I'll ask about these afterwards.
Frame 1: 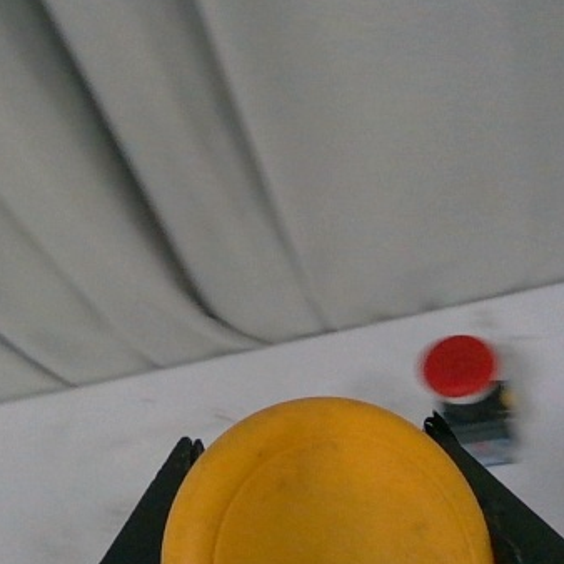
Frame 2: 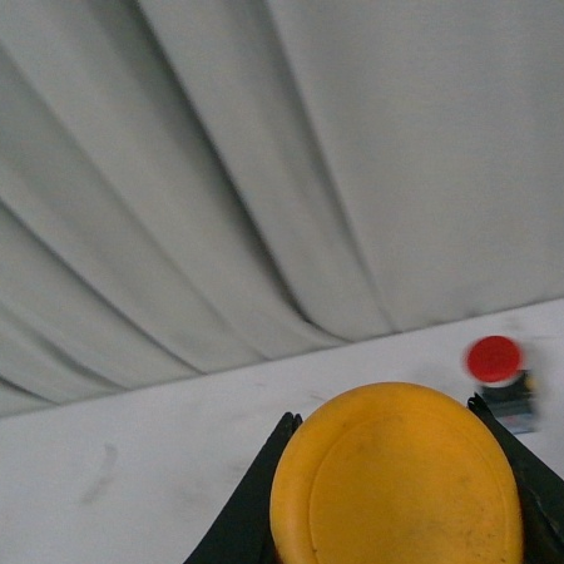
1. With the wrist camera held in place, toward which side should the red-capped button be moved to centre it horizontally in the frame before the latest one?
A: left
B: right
A: left
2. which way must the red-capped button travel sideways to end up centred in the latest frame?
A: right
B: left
B: left
